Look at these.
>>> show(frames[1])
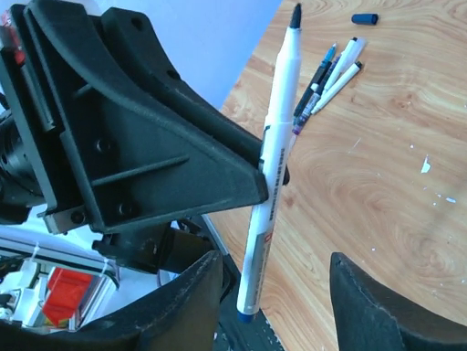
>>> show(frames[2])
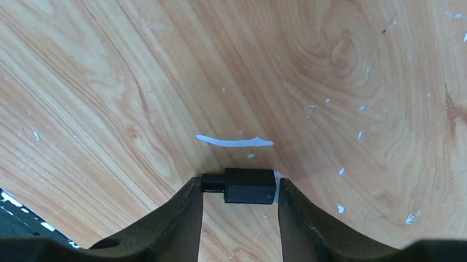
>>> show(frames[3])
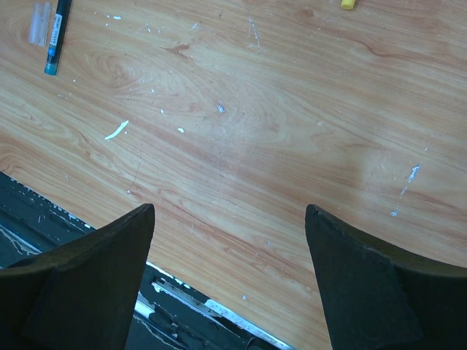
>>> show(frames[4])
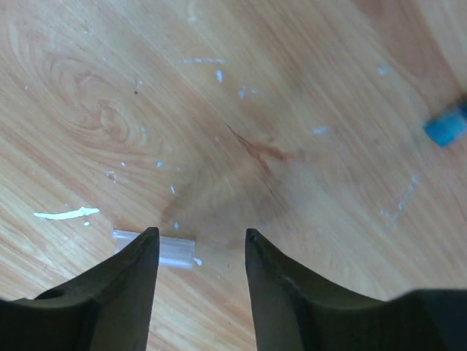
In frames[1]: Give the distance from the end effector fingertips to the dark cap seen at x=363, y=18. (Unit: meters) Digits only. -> 0.40
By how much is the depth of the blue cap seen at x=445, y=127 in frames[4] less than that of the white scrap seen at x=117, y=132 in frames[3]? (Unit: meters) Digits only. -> 0.16
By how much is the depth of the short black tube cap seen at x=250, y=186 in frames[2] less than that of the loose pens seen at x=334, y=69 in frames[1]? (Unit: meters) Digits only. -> 0.31
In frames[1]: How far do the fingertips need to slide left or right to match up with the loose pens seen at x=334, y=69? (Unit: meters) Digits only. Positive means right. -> 0.08
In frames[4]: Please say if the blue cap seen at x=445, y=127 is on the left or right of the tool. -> right
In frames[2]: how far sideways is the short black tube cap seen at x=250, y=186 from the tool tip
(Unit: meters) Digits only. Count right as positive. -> 0.01
